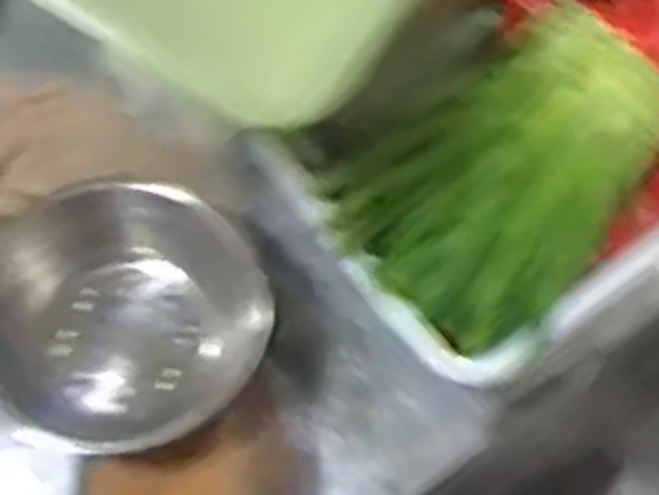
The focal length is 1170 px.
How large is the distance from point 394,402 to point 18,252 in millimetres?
239

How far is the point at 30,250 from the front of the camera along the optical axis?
68.5 centimetres

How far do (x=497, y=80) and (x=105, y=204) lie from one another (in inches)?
9.27

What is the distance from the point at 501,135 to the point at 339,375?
0.183 meters

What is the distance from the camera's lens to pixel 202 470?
663 millimetres

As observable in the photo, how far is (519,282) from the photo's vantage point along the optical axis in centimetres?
64.1

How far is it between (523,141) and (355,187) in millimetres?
97

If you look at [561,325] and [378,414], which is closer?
[561,325]

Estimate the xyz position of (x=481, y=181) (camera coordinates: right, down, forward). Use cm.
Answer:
(8.5, -3.7, 64.4)

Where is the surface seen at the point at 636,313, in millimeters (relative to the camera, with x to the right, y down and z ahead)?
(193, 42, 725)

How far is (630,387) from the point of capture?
114.2 cm

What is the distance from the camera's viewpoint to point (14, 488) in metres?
0.649

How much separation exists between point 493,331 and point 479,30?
17.9 cm

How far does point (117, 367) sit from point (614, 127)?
31.8 centimetres

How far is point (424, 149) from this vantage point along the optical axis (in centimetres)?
65.0

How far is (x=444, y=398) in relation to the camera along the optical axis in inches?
27.97

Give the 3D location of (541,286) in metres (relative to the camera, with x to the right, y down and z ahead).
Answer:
(0.117, 0.021, 0.640)

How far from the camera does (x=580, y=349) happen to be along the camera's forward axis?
0.722 metres

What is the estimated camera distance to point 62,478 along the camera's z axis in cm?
65.0
